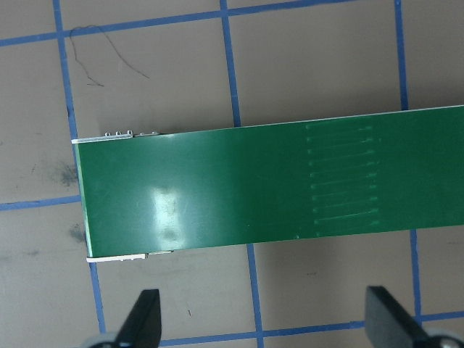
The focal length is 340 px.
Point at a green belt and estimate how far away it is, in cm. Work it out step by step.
Position in the image: (382, 172)
Opposite edges: (268, 125), (280, 240)
Size in the image = sqrt((280 - 268)**2 + (240 - 125)**2) = 116 px
True size ~ 15.0 cm
Distance = focal length * true size / size in the image = 340 * 15.0 / 116 = 44.0 cm
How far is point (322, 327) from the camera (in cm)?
51.2
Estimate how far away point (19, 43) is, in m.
0.489
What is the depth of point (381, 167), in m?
0.428
